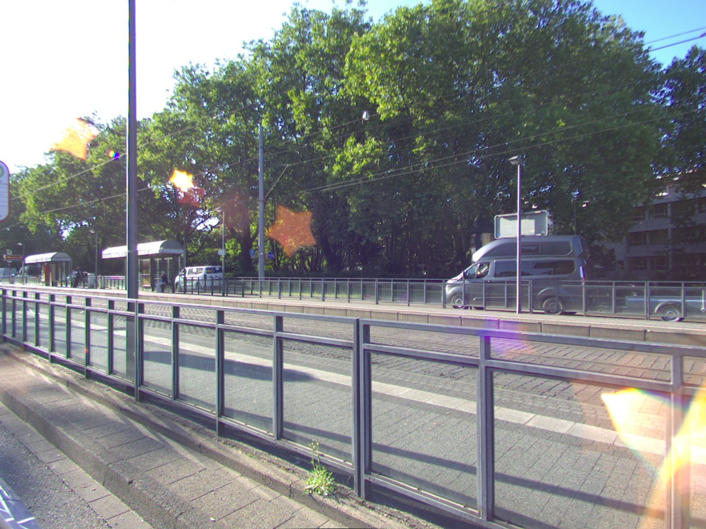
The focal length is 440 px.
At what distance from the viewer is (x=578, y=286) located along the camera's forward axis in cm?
1238

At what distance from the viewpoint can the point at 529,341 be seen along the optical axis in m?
9.70

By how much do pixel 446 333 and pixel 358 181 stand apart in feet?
57.8

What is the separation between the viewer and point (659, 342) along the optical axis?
8.85 meters

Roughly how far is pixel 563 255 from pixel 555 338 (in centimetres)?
538

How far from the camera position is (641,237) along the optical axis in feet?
201

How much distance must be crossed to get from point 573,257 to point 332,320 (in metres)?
7.98

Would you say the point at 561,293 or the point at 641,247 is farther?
the point at 641,247

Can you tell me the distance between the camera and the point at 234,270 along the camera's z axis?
50.2 meters

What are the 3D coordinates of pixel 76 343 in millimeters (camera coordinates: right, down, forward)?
(-4924, 1369, 7693)

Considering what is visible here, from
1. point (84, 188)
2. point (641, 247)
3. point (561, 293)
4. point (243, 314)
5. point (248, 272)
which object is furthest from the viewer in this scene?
point (641, 247)

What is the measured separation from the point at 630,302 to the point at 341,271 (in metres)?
29.3

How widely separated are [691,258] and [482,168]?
40158mm

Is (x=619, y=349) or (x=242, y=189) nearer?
(x=619, y=349)

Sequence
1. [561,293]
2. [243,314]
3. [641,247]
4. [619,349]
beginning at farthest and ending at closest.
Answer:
[641,247]
[243,314]
[561,293]
[619,349]

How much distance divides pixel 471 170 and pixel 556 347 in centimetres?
1981

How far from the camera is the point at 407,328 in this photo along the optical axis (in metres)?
12.0

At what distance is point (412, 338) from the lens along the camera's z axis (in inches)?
406

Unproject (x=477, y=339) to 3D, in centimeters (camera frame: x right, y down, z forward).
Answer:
(279, 163, 999)

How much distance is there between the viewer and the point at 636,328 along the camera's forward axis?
9284 millimetres

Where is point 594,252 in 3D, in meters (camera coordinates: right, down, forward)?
(7.53, -0.36, 13.99)

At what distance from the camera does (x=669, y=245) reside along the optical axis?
50521 millimetres

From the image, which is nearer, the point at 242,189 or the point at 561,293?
the point at 561,293
